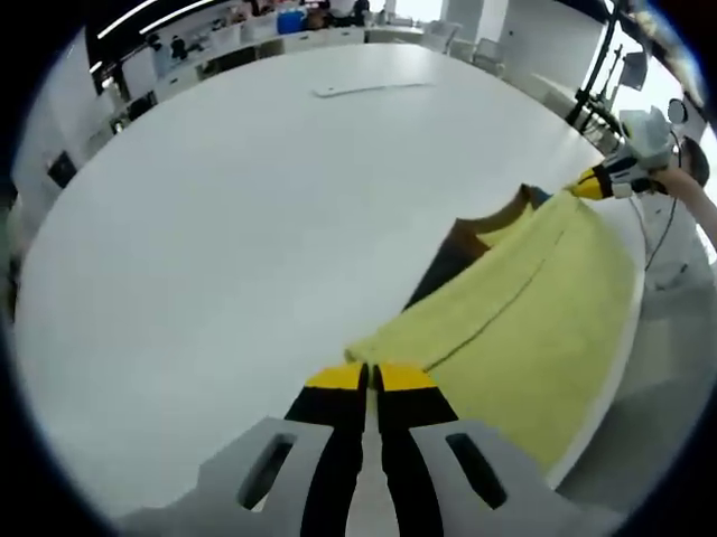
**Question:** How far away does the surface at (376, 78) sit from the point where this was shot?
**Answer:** ~38.8 centimeters.

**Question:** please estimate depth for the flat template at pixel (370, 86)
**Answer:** ~35.5 centimeters.

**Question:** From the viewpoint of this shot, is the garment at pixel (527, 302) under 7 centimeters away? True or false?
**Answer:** False.

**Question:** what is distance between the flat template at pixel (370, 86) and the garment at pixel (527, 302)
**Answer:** ~43.0 centimeters.

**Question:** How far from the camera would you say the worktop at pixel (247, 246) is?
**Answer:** ~17.3 centimeters.

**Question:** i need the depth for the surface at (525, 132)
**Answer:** ~32.7 centimeters.

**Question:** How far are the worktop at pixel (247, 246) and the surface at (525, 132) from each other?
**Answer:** ~48.6 centimeters.

